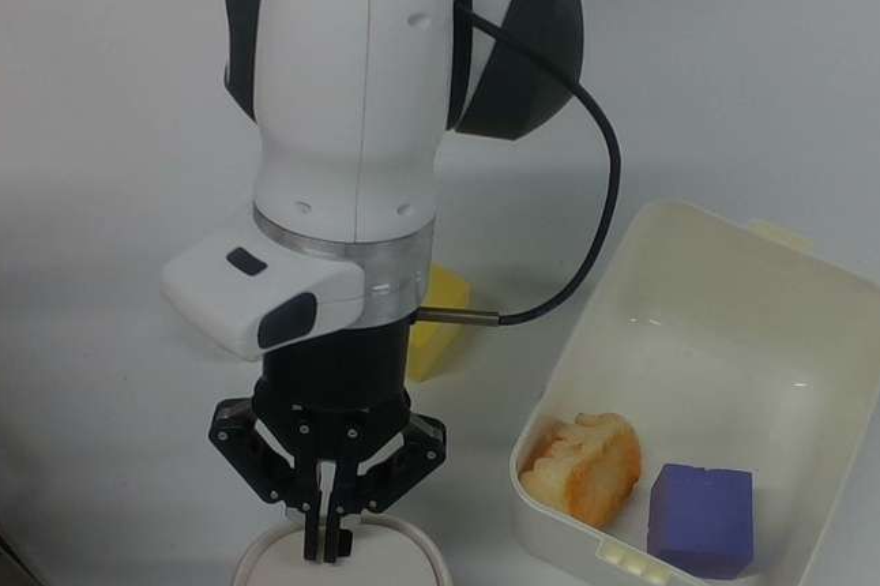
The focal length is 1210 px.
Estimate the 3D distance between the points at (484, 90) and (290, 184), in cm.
12.2
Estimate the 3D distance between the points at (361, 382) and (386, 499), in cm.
9.8
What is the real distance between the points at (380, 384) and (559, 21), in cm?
19.9
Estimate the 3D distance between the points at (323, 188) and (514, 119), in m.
0.134
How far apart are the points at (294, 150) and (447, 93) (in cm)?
7.2
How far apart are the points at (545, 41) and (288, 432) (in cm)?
24.1
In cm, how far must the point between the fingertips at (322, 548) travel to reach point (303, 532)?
2.3
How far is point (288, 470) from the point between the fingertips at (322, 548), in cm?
5.8
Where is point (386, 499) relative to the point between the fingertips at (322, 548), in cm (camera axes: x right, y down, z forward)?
3.9, -3.3, -3.9
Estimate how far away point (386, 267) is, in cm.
55.8
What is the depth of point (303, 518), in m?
0.688
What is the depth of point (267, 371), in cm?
61.6
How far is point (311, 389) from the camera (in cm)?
60.0
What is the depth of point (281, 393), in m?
0.611
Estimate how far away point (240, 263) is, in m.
0.551
